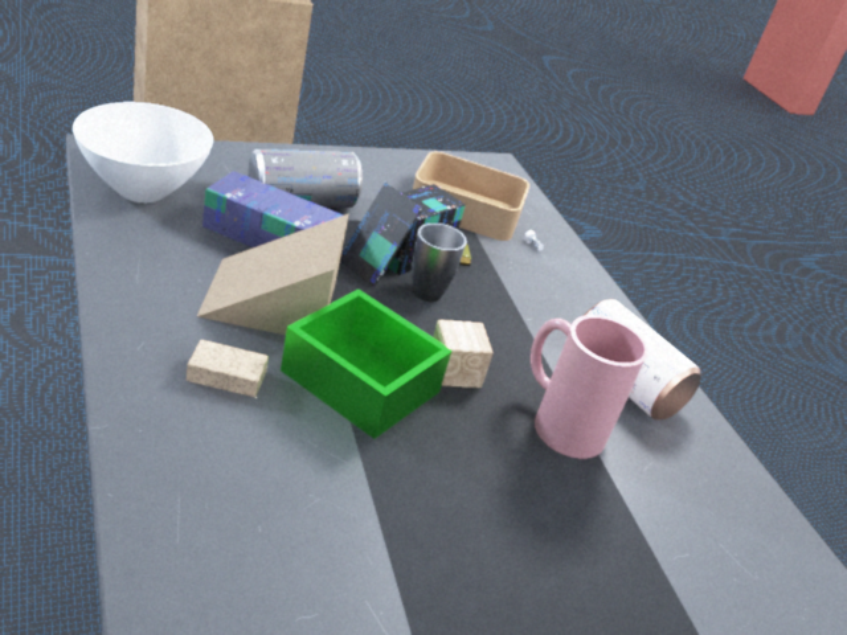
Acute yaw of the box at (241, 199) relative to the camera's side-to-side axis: 22 deg
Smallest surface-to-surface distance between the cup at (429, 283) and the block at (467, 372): 8 cm
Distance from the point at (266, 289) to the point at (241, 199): 16 cm
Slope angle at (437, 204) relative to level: 0 deg
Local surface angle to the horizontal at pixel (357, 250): 61 deg
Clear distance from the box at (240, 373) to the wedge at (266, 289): 6 cm
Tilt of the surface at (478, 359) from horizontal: 89 deg
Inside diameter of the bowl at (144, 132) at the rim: 14 cm
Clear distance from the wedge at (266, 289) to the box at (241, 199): 1 cm
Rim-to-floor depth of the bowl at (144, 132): 7 cm
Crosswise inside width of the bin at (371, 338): 8 cm
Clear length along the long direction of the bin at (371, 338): 10 cm
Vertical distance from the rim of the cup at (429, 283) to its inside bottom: 7 cm
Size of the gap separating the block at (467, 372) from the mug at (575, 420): 4 cm
